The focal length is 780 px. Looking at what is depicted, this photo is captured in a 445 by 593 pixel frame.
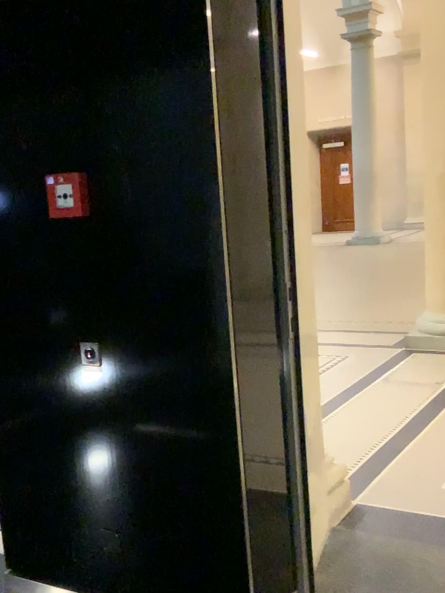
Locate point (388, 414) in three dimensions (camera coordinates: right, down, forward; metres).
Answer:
(0.99, 0.71, 4.69)

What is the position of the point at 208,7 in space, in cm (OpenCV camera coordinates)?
(-4, -80, 220)

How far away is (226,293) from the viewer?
2.24m

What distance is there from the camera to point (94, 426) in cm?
253

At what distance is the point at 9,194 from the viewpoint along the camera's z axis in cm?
253

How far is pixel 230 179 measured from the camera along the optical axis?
2.25 m

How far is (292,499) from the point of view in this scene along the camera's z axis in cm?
256

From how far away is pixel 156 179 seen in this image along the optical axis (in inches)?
88.3

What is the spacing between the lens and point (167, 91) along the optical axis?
2.17 m

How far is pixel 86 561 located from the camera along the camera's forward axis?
8.70 ft

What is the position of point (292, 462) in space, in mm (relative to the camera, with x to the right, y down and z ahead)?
(230, 544, 2549)

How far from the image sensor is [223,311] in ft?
7.29
